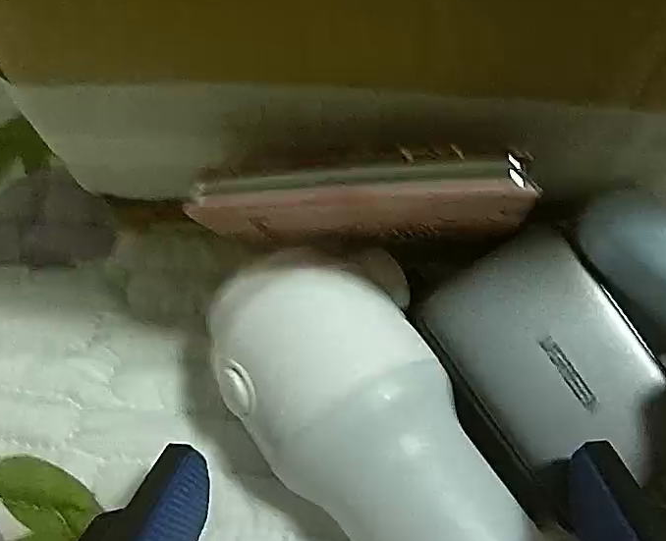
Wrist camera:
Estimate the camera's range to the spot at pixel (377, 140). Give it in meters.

0.110 metres

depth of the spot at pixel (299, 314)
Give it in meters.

0.118 metres

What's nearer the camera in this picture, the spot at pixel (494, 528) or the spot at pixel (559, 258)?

The spot at pixel (494, 528)

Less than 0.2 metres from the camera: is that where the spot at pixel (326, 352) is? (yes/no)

Yes

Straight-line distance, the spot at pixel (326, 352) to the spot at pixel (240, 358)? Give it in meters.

0.018 metres

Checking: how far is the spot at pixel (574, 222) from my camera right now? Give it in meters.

0.130 metres

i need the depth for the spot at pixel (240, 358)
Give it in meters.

0.120 metres

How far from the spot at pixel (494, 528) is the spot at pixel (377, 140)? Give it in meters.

0.076 metres

